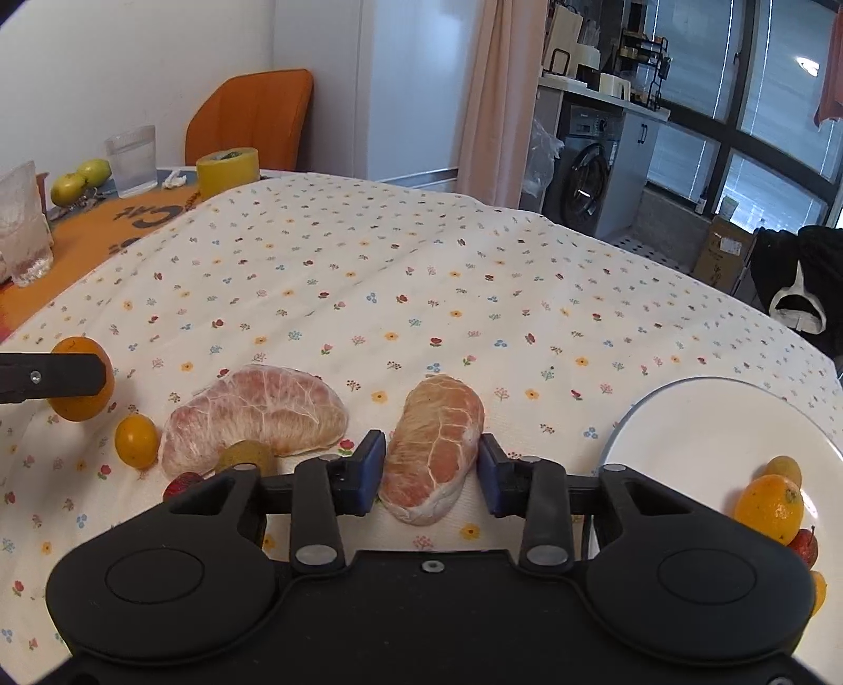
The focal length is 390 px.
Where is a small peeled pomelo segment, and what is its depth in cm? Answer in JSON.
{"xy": [437, 452], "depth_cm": 12.6}
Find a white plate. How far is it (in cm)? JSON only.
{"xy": [711, 421], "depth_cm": 15.9}
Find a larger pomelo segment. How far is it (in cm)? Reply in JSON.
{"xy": [253, 411], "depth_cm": 15.8}
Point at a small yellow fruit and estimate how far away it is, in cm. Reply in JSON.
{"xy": [136, 440], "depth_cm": 13.3}
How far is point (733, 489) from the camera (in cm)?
14.9
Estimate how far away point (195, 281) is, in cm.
25.5
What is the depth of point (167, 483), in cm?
13.7
